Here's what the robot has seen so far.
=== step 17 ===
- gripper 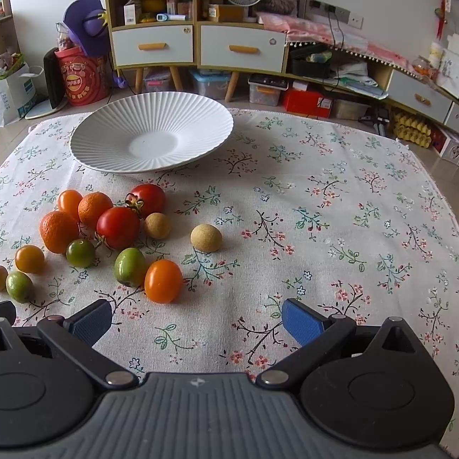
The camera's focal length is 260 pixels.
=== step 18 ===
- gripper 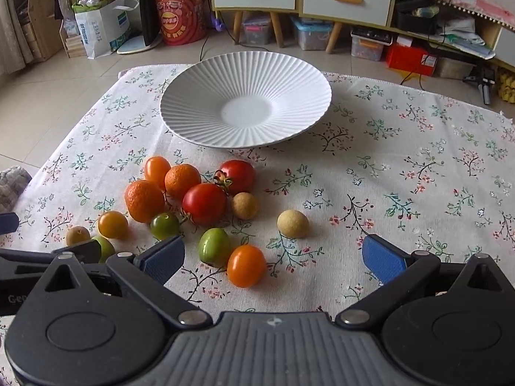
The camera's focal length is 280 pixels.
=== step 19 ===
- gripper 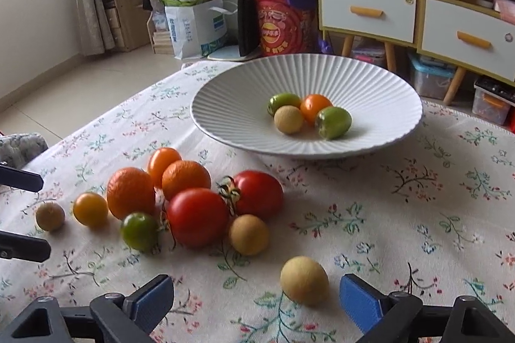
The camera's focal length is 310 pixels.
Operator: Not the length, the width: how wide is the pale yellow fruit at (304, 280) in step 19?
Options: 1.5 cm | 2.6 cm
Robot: 2.6 cm
